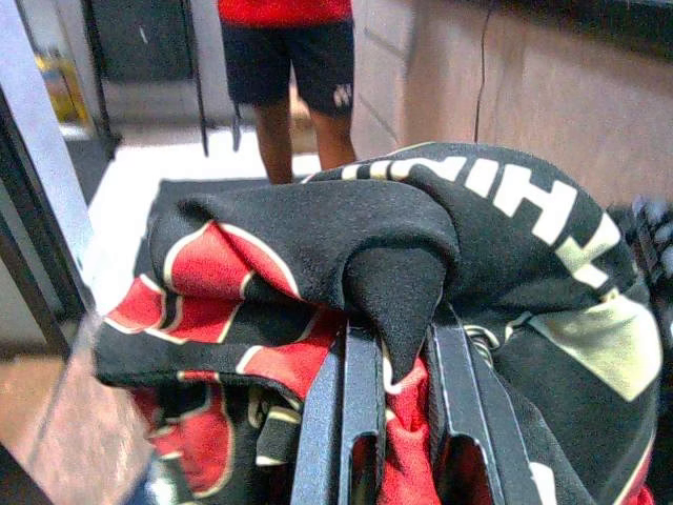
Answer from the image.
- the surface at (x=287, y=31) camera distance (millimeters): 1042
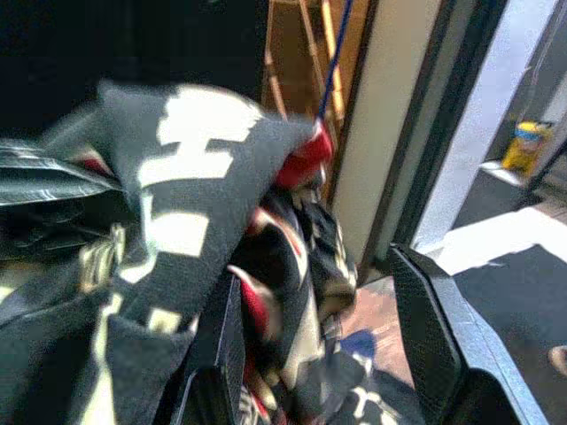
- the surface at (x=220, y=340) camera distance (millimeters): 72
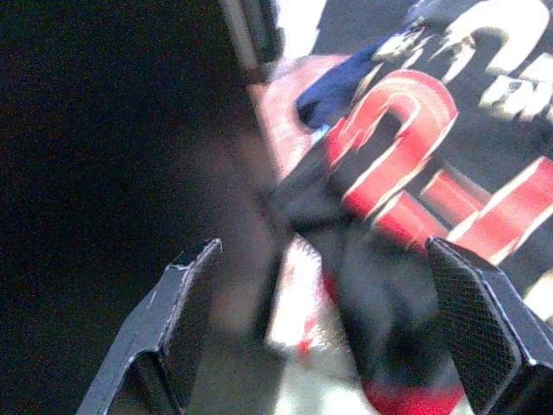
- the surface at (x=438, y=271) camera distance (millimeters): 107
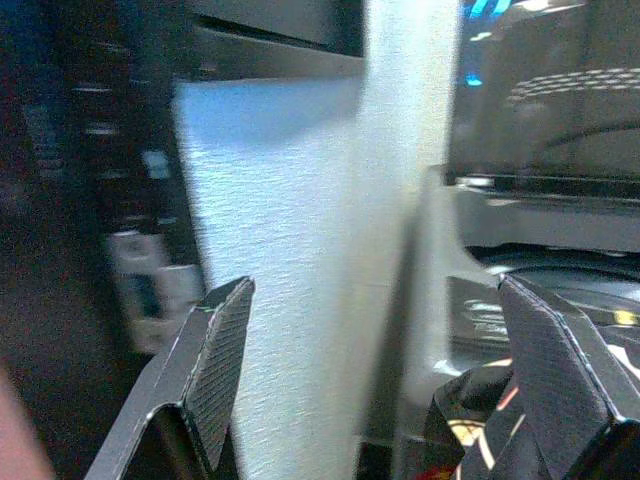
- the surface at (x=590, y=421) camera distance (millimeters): 68
